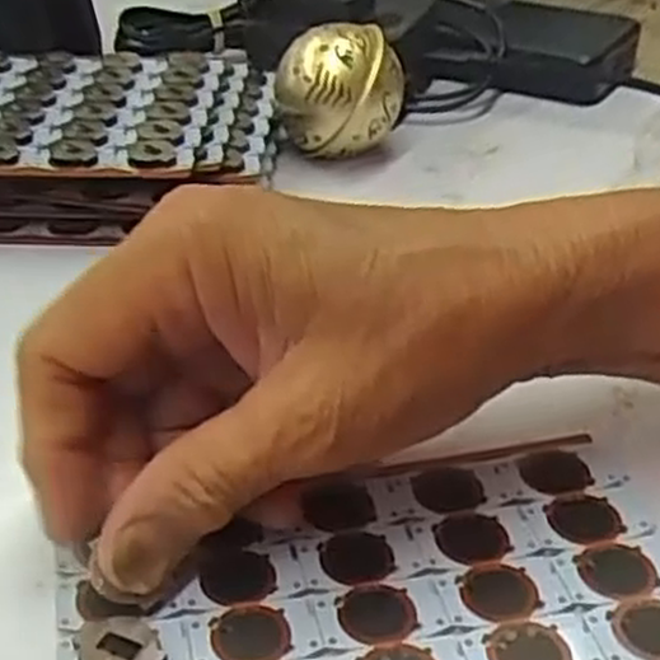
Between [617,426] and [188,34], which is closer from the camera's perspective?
[617,426]

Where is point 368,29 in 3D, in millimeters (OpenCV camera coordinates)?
(16, -127, 433)

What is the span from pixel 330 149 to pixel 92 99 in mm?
102

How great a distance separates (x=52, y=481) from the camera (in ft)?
0.769

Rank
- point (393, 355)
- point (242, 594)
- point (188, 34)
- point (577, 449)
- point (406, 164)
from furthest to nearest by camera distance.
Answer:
point (188, 34), point (406, 164), point (577, 449), point (242, 594), point (393, 355)

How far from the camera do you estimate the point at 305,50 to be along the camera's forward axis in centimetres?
43.0

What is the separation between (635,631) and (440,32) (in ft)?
1.171

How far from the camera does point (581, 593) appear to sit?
0.802 feet

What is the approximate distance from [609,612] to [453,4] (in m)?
0.372

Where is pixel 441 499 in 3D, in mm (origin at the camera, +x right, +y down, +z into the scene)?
(30, 45, 270)

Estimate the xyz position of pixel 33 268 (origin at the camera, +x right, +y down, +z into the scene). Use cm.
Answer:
(-11.0, -2.3, 37.2)

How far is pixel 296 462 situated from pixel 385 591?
4.4 cm

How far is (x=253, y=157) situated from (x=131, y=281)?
0.193 meters

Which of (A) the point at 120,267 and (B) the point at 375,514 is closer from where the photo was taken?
(A) the point at 120,267

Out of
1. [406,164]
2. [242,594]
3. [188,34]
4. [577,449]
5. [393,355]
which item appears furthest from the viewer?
[188,34]

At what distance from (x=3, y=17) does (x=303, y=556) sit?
341 millimetres

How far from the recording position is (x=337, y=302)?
22.0 cm

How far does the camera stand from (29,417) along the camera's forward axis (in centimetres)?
23.2

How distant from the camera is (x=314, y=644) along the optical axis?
23.1 centimetres

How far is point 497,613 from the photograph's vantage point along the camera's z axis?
24.0 cm

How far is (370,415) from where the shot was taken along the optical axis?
0.223 metres

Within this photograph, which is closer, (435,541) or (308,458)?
(308,458)

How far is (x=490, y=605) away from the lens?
242mm
